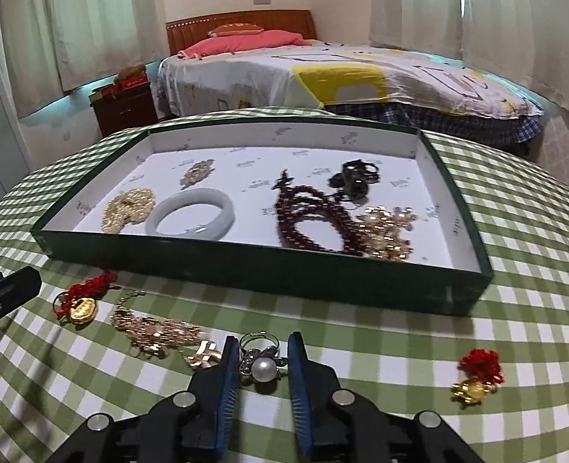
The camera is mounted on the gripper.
Q1. Give me the depth of point (134, 141).
A. 30.9 cm
B. 16.6 cm
A1. A. 30.9 cm

Q2. What's the straight distance from point (414, 61) over to point (134, 141)?
A. 118.6 cm
B. 506.9 cm
C. 245.2 cm
D. 57.4 cm
A2. A. 118.6 cm

Q3. How much distance separates the camera from point (414, 61)?
A. 12.5 cm
B. 24.9 cm
C. 98.2 cm
D. 49.4 cm
A3. C. 98.2 cm

Q4. How far would I have to move to get from point (277, 159) to point (390, 235) in a straight line?
A. 7.7 cm
B. 15.8 cm
C. 3.8 cm
D. 1.8 cm
A4. B. 15.8 cm

